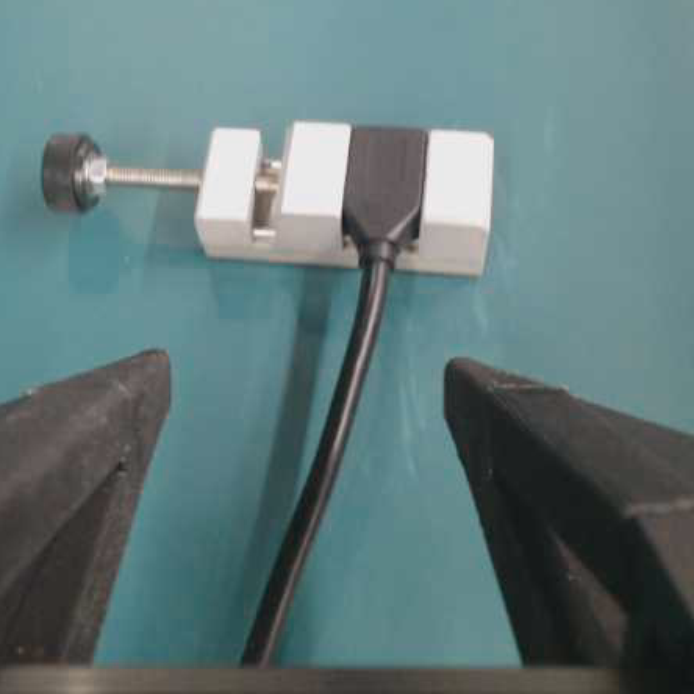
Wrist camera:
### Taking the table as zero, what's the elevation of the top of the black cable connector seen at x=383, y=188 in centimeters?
2.3 centimetres

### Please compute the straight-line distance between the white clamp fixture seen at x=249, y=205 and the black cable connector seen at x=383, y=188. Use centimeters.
3.0 centimetres

